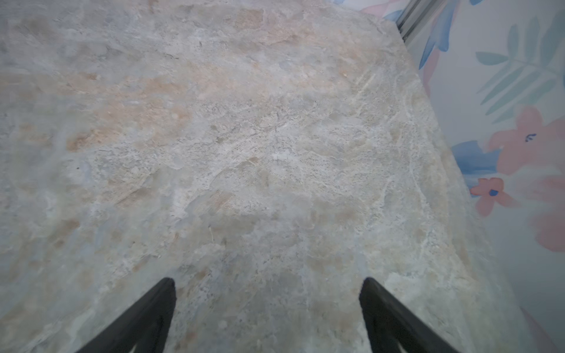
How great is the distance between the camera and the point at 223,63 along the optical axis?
0.218 metres

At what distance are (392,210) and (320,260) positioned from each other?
95 mm

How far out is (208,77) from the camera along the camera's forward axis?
0.206 m

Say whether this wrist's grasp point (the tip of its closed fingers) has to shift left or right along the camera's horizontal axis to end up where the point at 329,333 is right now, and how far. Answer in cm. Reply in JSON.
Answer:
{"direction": "right", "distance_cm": 4.3}

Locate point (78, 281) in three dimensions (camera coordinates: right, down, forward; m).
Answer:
(-0.117, 0.060, 0.120)

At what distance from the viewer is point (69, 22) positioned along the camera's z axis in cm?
19.0

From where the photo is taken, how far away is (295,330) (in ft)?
0.455

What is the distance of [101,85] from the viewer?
0.173 m

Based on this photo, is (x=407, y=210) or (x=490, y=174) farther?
(x=490, y=174)

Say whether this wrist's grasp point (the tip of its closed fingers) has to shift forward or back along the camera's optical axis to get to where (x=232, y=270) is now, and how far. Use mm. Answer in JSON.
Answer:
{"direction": "forward", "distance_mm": 48}

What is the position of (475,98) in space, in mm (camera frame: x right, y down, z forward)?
(264, -94, 253)

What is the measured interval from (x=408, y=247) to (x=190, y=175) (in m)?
0.207

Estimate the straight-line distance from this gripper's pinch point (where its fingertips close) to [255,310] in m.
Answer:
0.057

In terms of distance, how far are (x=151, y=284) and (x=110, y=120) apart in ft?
0.414

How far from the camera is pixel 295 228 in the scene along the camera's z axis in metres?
0.167

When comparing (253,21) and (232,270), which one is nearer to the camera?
(232,270)

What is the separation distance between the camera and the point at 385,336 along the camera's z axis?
3.15 inches

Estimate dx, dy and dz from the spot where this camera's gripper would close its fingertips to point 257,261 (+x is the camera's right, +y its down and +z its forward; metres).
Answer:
(-0.010, 0.009, 0.054)

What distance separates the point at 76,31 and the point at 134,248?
0.205 m

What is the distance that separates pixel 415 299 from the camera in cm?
16.9

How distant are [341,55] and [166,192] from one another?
0.283m

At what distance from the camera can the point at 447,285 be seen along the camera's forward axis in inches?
7.16

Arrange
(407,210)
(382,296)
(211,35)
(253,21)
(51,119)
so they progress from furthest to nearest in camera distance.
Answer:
(253,21), (211,35), (407,210), (51,119), (382,296)

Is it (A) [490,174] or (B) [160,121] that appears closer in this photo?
(B) [160,121]

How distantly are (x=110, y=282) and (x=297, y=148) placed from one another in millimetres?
171

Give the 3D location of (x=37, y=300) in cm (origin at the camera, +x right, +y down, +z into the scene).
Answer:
(-13.3, 6.6, 11.3)

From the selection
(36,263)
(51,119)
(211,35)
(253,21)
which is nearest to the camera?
(36,263)
